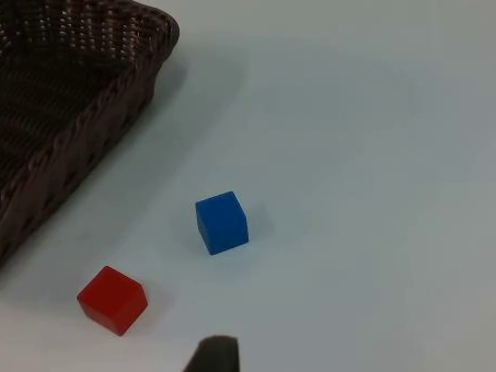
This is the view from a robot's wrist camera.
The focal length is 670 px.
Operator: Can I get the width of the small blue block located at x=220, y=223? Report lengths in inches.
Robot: 1.4
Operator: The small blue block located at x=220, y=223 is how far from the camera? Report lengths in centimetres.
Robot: 45.5
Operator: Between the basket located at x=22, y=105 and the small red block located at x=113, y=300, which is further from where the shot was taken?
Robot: basket
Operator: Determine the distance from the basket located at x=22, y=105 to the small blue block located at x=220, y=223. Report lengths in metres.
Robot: 0.223
